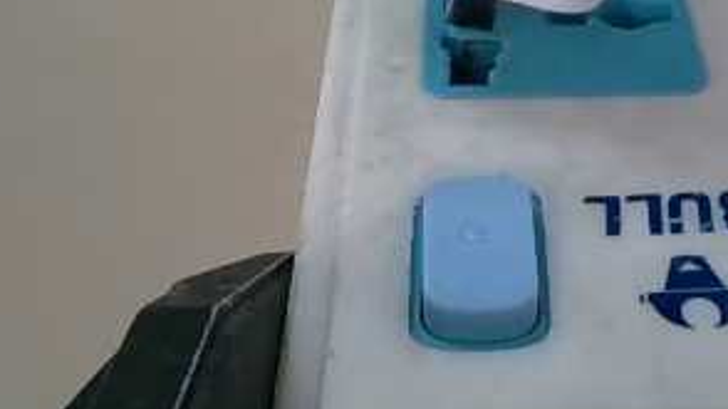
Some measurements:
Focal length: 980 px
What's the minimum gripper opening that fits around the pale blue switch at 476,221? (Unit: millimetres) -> 10 mm.
